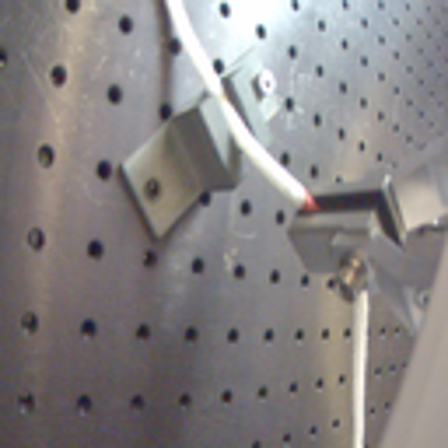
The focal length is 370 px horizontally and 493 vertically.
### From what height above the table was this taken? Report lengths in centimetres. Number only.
15.0

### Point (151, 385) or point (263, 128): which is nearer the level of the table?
point (151, 385)

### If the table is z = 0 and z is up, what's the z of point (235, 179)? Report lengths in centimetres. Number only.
2.8

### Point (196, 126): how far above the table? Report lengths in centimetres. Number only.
2.1

